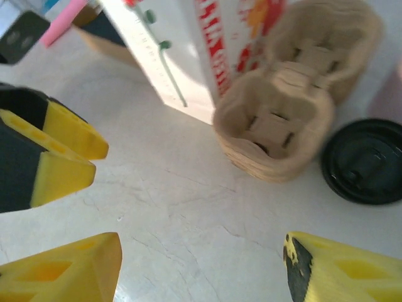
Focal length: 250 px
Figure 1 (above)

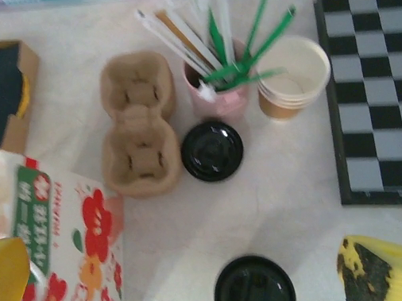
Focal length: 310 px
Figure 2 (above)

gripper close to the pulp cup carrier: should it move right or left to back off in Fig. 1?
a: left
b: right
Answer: a
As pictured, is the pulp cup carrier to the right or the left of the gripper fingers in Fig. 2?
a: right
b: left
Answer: b
